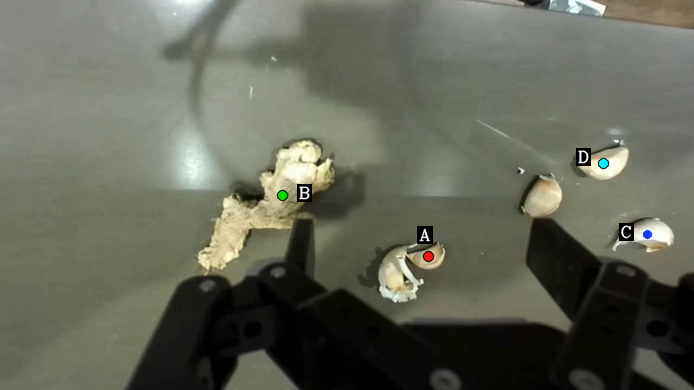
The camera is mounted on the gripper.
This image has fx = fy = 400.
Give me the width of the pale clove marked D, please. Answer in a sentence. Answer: It's about 2.1 cm across.
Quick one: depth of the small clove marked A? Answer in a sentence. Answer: That's 26.8 cm.
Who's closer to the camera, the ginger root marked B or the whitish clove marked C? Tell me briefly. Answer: the ginger root
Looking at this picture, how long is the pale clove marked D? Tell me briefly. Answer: Estimated 3.4 cm.
